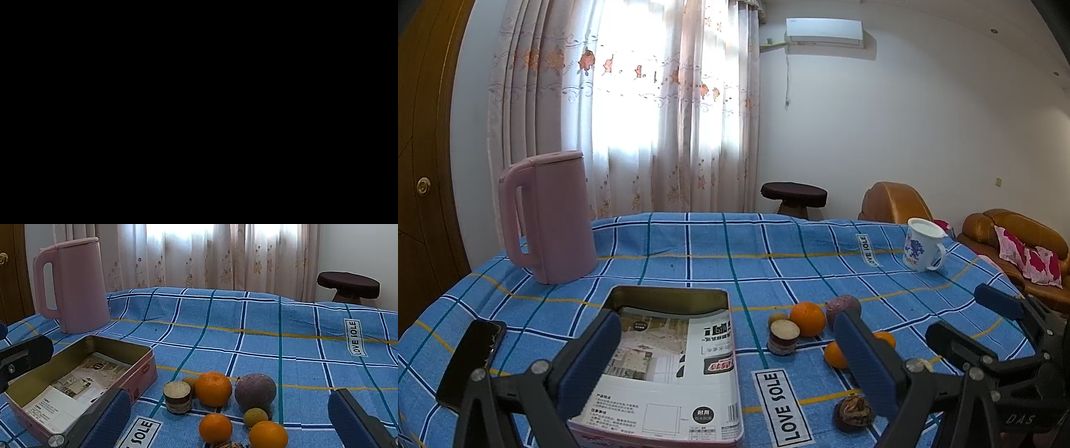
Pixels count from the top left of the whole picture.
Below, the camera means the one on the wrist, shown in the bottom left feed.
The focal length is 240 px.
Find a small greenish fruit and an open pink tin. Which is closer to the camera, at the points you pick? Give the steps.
Small greenish fruit: at (255, 417), depth ≈ 25.0 cm
Open pink tin: at (143, 368), depth ≈ 31.3 cm
Depths: 25.0 < 31.3
Closer to the camera: small greenish fruit
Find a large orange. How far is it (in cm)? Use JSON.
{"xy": [213, 388], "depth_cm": 28.3}
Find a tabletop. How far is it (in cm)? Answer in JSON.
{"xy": [303, 320], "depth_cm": 47.3}
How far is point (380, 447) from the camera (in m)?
0.06
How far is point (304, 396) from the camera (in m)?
0.30
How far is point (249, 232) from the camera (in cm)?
168.9
